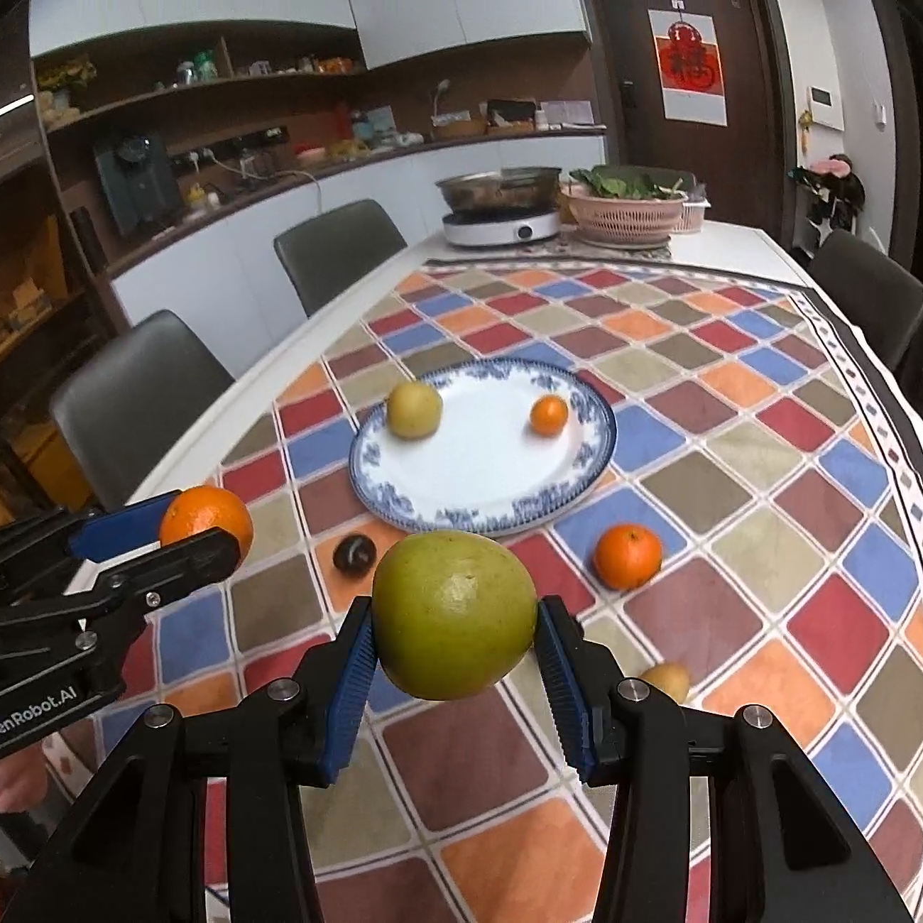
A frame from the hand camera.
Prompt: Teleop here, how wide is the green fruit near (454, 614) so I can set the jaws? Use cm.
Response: 4.1

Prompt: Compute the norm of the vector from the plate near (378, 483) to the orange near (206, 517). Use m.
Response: 0.197

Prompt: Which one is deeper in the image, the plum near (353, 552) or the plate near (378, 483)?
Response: plate

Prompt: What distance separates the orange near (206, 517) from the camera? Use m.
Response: 0.137

